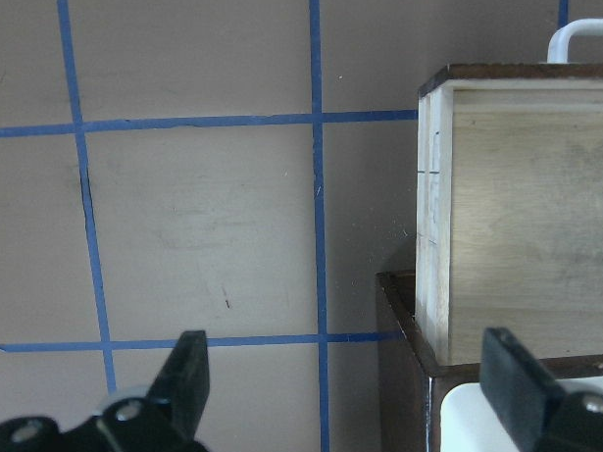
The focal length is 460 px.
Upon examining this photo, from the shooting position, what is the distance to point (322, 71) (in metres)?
0.446

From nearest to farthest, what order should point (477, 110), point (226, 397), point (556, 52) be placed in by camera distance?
point (556, 52) < point (477, 110) < point (226, 397)

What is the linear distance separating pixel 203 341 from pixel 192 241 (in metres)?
0.354

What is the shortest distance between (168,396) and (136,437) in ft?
0.066

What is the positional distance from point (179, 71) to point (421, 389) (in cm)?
35.7

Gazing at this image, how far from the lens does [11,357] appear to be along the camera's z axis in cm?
51.3

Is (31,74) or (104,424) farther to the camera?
(31,74)

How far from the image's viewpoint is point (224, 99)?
0.453m

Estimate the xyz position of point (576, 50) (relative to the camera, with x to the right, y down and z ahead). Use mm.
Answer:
(267, -171, 437)

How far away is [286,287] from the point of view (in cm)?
49.1

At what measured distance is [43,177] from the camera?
472mm

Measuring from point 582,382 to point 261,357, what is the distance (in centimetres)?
32.0

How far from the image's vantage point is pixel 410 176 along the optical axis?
0.465 meters

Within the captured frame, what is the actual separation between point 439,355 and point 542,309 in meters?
0.097

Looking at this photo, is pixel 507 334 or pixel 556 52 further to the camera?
pixel 556 52

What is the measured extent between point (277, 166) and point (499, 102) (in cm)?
21.7

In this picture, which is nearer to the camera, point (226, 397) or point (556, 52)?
point (556, 52)

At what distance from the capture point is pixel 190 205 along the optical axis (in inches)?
18.70

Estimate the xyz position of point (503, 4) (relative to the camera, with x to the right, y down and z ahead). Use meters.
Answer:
(0.193, -0.211, 0.430)

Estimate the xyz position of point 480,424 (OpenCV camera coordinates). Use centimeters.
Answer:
(10.9, 12.0, 27.6)

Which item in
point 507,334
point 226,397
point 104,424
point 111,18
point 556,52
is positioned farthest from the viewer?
point 226,397

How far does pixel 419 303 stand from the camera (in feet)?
1.215

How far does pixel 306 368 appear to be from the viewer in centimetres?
50.9
